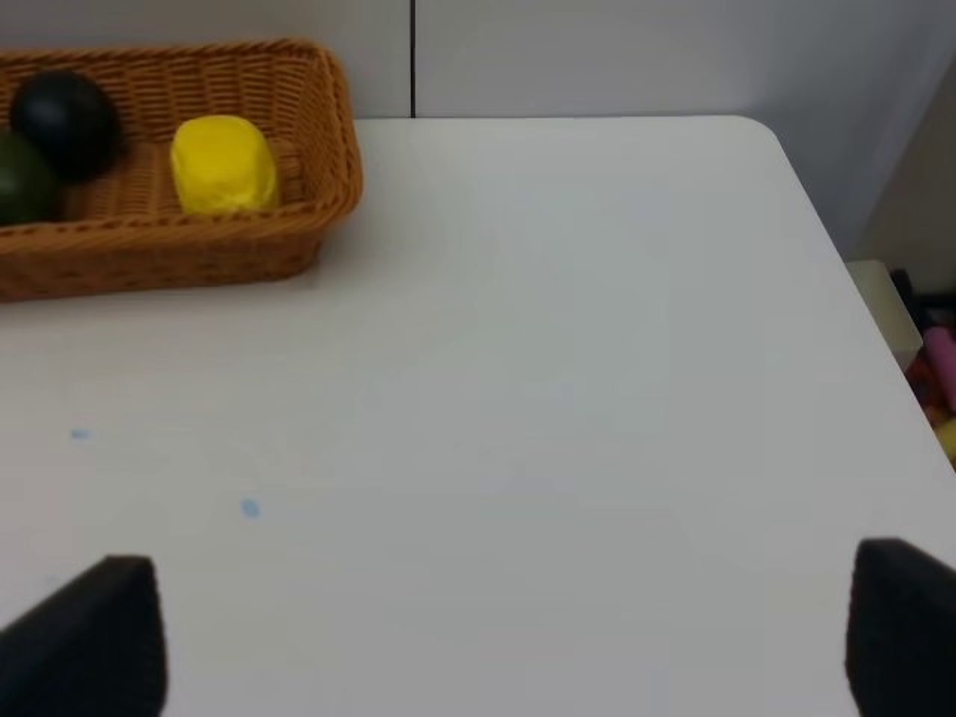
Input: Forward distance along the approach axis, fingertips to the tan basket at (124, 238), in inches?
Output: about 14.1 inches
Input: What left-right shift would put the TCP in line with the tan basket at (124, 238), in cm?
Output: left: 18.5 centimetres
